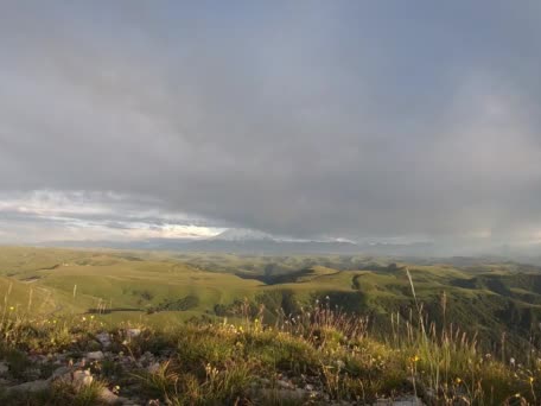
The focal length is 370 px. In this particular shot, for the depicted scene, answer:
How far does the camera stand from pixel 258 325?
358 inches

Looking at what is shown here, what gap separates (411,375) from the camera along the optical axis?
626 cm

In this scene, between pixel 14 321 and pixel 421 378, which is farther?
pixel 14 321

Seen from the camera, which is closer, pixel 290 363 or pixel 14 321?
pixel 290 363

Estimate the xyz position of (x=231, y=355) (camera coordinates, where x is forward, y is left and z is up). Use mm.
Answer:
(6782, 670, -2772)

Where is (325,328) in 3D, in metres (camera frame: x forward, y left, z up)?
(9.72, -1.49, -3.34)

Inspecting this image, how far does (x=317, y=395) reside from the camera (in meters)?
5.62

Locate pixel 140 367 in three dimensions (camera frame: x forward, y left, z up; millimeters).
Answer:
(6834, 2282, -2948)

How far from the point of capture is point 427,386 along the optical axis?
18.9 ft

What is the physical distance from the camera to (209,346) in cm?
702

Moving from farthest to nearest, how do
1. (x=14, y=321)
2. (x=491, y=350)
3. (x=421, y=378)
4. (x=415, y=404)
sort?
(x=14, y=321) → (x=491, y=350) → (x=421, y=378) → (x=415, y=404)

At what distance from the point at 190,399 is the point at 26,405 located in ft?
6.72

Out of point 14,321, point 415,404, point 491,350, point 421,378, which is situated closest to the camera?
point 415,404

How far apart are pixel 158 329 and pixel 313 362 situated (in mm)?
4371

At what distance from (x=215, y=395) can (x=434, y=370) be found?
12.9 ft

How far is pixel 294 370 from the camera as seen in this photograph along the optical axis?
22.1ft

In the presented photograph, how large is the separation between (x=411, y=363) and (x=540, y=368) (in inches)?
103

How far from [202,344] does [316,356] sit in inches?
85.7

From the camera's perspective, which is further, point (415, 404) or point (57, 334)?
point (57, 334)

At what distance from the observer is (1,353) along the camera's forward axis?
293 inches

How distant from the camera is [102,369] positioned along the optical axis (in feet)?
22.0

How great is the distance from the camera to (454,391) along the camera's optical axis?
520 cm

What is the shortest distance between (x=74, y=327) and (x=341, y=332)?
273 inches
